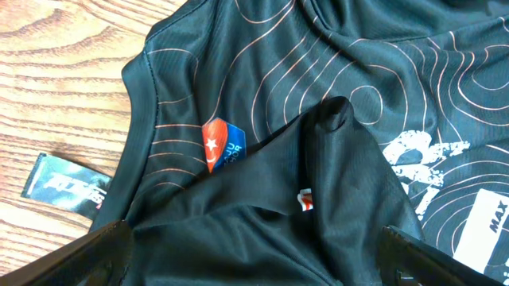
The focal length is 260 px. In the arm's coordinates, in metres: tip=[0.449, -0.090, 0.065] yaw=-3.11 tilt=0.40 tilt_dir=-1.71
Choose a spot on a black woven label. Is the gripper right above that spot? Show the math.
Black woven label: pixel (64, 184)
Spot straight below the gripper: (248, 199)
Error right in the picture ≈ -0.109 m
Error up in the picture ≈ 0.004 m
Picture right, in the arm's axes = (cos(yaw), sin(yaw)) = (cos(-3.11), sin(-3.11)) = (-1.000, -0.032)
Picture up, in the arm's axes = (-sin(yaw), cos(yaw)) = (0.032, -1.000)
Move = error right × picture right + error up × picture up = -0.109 × (-1.000, -0.032) + 0.004 × (0.032, -1.000) = (0.109, -0.001) m
New position = tip + move = (0.449, -0.090) + (0.109, -0.001) = (0.558, -0.091) m
Length of the move = √(0.109² + (-0.001)²) = 0.109 m
Lined up (within 0.02 m)? 0.109 ≥ 0.02, so no
